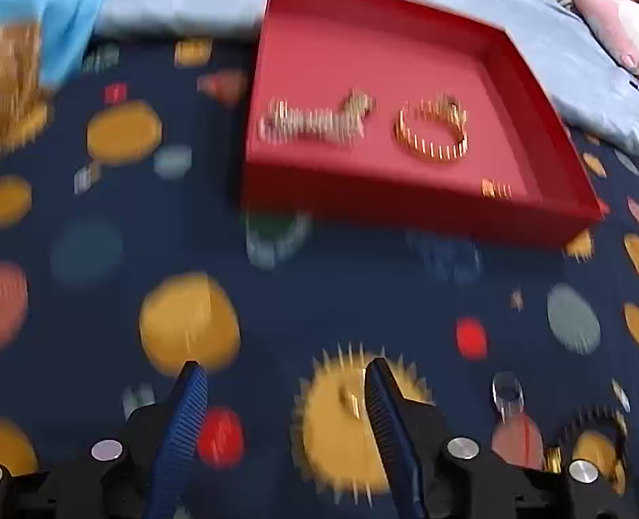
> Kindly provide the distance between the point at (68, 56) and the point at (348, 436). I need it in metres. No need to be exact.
approximately 0.38 m
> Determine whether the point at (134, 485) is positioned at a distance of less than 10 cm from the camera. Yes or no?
yes
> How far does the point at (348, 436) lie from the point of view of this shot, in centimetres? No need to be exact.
approximately 17 cm
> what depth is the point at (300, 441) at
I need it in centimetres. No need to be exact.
approximately 16 cm
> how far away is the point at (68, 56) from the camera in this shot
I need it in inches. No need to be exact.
approximately 12 in
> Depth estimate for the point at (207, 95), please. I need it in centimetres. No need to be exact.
approximately 30 cm
